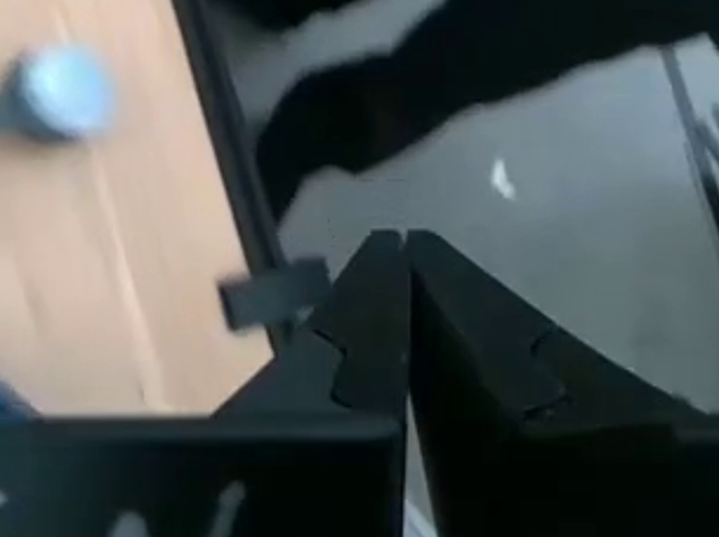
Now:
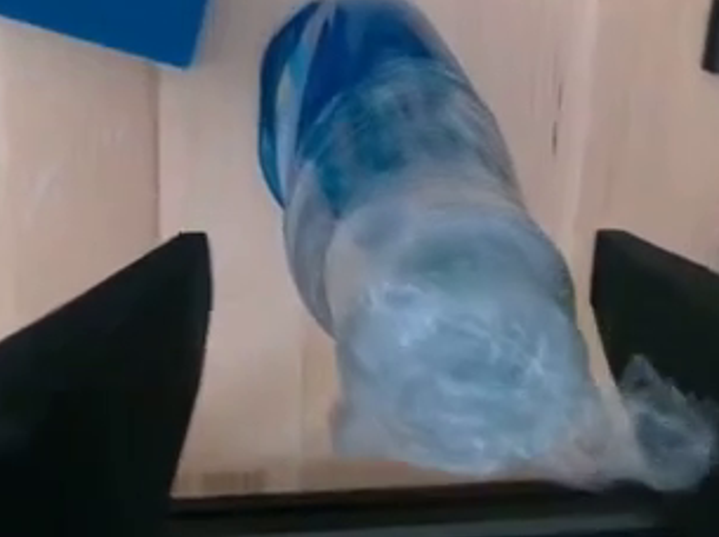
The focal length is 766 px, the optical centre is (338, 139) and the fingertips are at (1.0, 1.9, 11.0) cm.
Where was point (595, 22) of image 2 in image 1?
[145, 332]
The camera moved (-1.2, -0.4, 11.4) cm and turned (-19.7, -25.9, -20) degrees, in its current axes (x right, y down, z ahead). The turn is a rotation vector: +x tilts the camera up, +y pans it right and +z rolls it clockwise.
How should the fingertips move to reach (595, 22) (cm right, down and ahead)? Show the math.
In image 1: (145, 332)
Lens distortion: small
Without the rotation = (145, 332) rotated by (19.7, 25.9, 20) degrees = (487, 50)
Disparity in x = 487 - 595 = -108 px
Pixels from centre = 487 - 338 = 149 px
Depth = (focal length * move right - pixels from centre * move ahead) / disparity = (766 * (-1.2) - 149 * 11.4) / (-108) = (-919.2 - 1698.6) / (-108) = -2617.8 / (-108) = 24.2 cm
Right of the camera = (x - centre x) * depth / focal length = (595 - 338) * 24.2 / 766 = 8.1 cm
Down from the camera = (y - centre y) * depth / focal length = (22 - 139) * 24.2 / 766 = -3.7 cm
From the fingertips = (right, down, depth) - fingertips = (8.1, -3.7, 24.2) - (1.0, 1.9, 11.0) = (7.1, -5.6, 13.2) cm
If I closed now, would that point be between the fingertips? no
